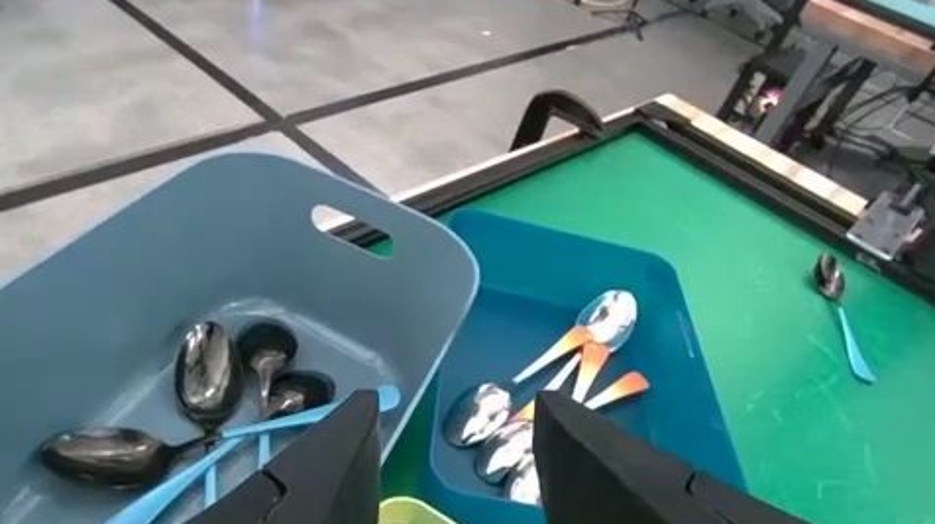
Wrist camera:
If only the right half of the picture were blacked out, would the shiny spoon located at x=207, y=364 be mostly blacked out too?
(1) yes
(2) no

2

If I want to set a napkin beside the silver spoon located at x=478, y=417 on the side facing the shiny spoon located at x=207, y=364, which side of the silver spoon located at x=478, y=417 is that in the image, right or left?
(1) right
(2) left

2

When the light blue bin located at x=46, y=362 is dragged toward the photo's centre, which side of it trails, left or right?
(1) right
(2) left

2

